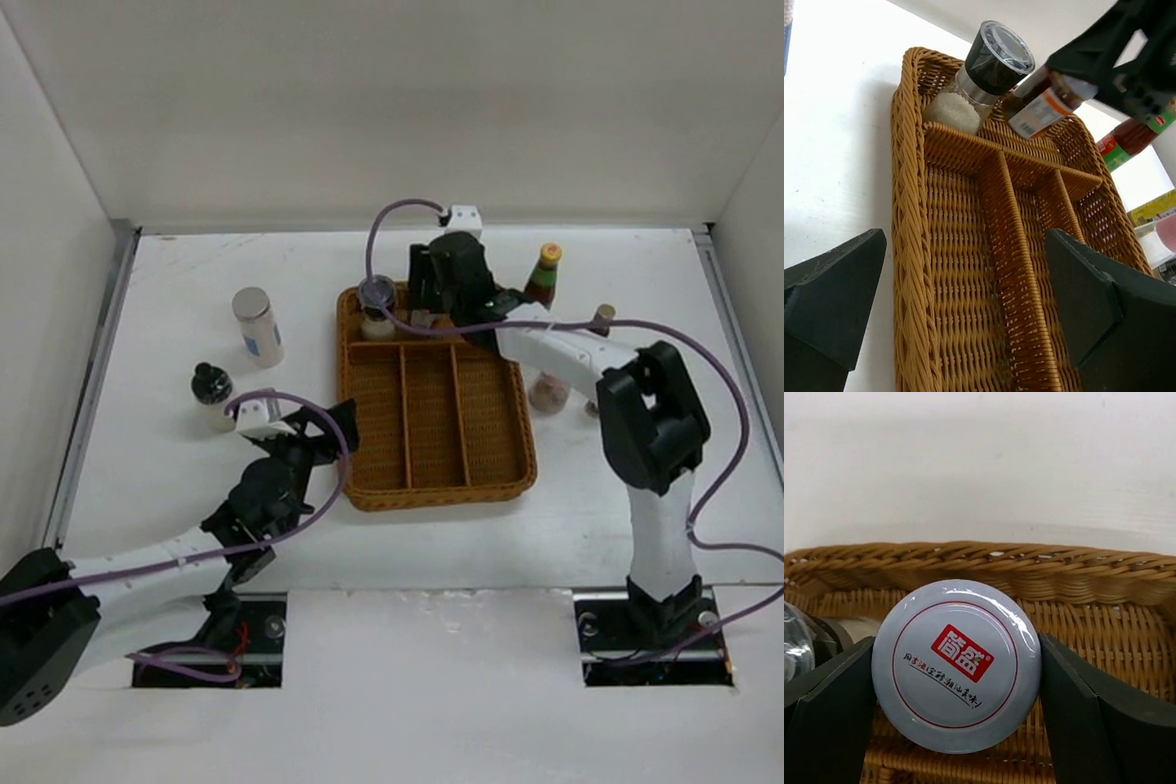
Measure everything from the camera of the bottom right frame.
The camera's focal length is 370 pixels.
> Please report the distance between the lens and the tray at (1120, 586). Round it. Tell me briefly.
Close to 23 centimetres.
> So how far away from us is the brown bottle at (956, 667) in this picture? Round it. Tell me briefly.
Looks like 13 centimetres.
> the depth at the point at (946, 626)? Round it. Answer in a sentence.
Its depth is about 13 centimetres.
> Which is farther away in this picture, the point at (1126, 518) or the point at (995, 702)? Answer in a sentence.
The point at (1126, 518) is further away.
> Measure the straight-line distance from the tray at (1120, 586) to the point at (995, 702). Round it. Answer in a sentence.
It's about 14 centimetres.
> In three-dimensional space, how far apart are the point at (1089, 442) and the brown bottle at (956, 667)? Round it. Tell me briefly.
Approximately 24 centimetres.
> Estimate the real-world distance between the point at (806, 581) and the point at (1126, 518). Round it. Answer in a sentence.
My estimate is 24 centimetres.
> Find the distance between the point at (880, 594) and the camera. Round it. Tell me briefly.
28 centimetres or so.
